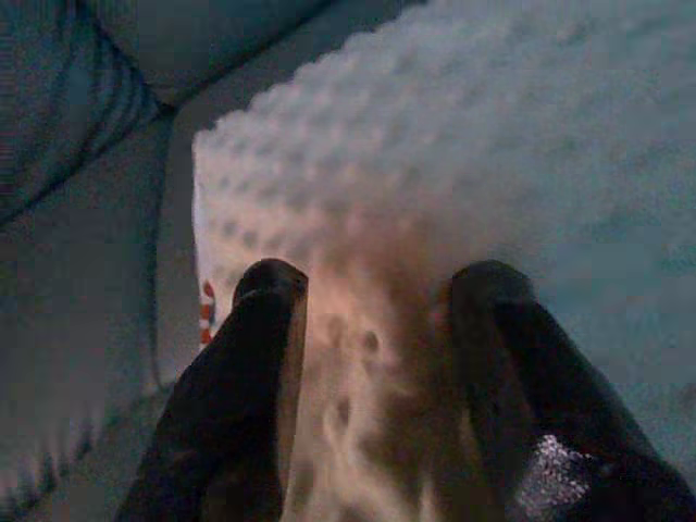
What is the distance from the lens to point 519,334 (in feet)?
0.23

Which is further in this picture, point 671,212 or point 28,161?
point 28,161

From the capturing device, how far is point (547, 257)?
0.328 feet

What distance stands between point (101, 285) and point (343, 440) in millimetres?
300

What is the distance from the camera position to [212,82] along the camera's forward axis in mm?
412

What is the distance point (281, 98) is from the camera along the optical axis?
18.4cm

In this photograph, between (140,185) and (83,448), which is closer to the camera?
(83,448)

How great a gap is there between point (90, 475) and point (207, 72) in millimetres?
335

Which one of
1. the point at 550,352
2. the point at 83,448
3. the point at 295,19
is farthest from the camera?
the point at 295,19

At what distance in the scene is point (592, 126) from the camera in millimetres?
105

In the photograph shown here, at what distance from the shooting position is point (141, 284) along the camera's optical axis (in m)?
0.31

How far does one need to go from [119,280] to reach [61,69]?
0.22 m

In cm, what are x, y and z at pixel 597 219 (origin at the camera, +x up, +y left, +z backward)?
(1.0, -5.5, -10.0)

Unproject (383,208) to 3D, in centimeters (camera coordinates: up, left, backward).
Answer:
(1.5, -0.8, -11.8)

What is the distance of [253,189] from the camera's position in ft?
0.54

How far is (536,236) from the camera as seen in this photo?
0.10m

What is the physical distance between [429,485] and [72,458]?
26.2 cm

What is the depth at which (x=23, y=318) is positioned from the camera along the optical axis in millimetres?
361

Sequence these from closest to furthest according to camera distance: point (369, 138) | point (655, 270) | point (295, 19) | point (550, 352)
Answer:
point (550, 352) < point (655, 270) < point (369, 138) < point (295, 19)

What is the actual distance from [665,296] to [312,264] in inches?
3.31

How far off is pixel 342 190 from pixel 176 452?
0.297 ft

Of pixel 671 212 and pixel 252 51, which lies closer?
pixel 671 212

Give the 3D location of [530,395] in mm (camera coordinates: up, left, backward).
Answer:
(-19, -25, -62)
